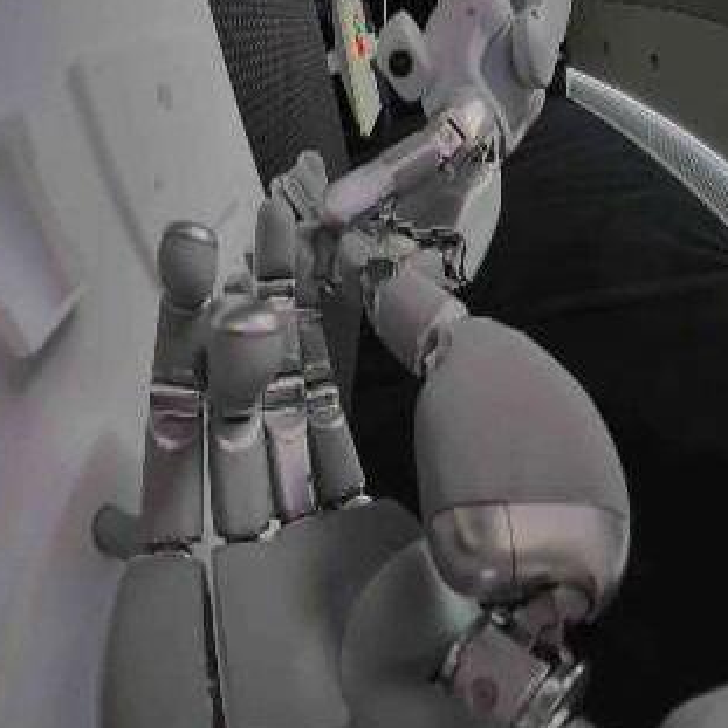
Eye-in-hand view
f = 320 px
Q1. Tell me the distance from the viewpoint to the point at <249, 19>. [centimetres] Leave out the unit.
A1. 24.0

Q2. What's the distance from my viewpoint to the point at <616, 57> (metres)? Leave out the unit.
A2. 1.353

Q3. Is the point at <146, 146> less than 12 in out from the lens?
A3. yep

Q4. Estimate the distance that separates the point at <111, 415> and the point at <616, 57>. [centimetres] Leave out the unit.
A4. 291.0

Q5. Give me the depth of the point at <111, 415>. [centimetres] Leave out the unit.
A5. 12.5

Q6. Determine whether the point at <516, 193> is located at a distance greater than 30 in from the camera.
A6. yep

